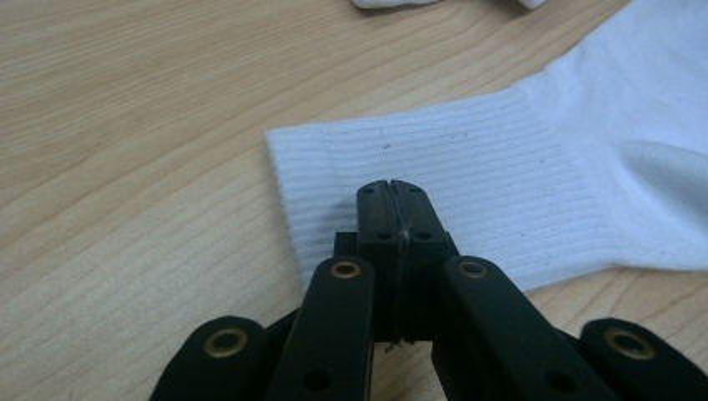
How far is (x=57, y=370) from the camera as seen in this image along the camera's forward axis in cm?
9.6

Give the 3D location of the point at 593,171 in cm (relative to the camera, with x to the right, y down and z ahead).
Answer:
(8.2, -1.0, 12.3)

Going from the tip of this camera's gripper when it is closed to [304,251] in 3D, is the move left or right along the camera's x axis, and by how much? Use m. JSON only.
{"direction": "left", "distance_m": 0.024}

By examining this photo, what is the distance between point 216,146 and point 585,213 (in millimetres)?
126

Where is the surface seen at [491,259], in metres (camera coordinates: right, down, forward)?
(0.042, 0.018, 0.110)

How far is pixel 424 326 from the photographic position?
0.237 feet

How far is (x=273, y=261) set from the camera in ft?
0.362

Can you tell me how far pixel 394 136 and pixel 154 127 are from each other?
86 mm

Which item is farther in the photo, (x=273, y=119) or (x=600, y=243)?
(x=273, y=119)

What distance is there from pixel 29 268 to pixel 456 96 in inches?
6.04

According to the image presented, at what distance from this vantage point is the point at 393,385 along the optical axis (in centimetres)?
9.7

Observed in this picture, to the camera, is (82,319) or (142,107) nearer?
(82,319)

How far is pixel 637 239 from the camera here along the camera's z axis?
0.113 meters

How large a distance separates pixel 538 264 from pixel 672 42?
0.123 meters

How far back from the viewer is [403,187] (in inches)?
3.89

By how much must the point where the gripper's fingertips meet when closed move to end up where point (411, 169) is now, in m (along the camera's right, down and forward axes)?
(0.010, -0.018, 0.007)

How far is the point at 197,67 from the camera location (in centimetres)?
14.3

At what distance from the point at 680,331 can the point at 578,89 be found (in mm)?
88

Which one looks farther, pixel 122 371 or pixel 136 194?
pixel 136 194

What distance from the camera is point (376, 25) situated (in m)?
0.157

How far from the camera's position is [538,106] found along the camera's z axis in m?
0.135

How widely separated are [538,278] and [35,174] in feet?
0.544

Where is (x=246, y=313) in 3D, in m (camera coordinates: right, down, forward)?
(-0.031, 0.032, 0.103)

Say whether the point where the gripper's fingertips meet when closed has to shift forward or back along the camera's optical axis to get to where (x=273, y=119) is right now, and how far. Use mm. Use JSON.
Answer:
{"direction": "forward", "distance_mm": 20}

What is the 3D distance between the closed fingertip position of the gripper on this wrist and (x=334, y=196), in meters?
0.018
